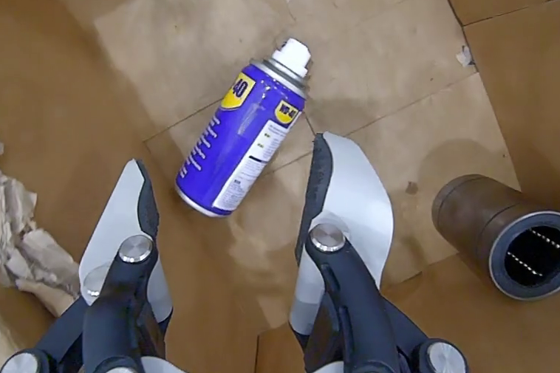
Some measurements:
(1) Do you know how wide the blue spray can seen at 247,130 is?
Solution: About 4.3cm.
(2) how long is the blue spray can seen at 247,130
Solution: About 11.7cm.
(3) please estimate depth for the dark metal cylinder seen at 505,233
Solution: About 17.4cm.
